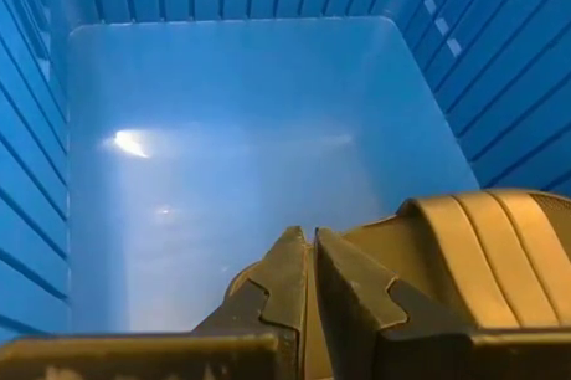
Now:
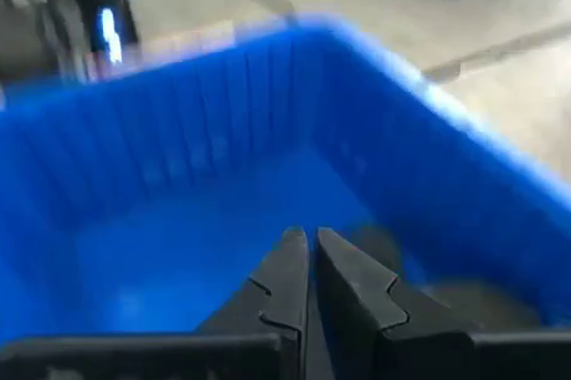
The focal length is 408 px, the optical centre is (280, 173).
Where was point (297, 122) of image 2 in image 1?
out of view
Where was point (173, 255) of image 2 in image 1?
[204, 90]
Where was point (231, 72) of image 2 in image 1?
out of view
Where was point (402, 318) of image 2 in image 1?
on the gripper
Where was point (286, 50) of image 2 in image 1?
out of view
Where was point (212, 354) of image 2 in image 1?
on the gripper
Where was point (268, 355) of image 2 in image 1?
on the gripper
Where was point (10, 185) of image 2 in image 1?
out of view
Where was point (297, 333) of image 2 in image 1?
on the gripper
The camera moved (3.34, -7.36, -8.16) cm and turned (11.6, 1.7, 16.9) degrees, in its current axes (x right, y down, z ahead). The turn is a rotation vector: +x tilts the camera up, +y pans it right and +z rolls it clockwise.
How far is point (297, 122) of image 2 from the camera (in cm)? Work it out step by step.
Match in image 1: out of view, so can't triangulate
Estimated depth ≈ 59.8 cm
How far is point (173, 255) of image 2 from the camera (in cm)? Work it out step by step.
Match in image 1: (204, 90)
Lens distortion: small
Corrected for the turn = (204, 90) rotated by (-11.6, -1.7, -16.9) degrees = (184, 199)
Disparity in y = 199 - 255 = -56 px
Pixels from centre = 199 - 173 = 26 px
Depth = (focal length · move down - pixels from centre · move ahead) / disparity = (408 · (-7.36) - 26 · (-8.16)) / (-56) = (-3002.88 - (-212.16)) / (-56) = -2790.72 / (-56) = 49.8 cm
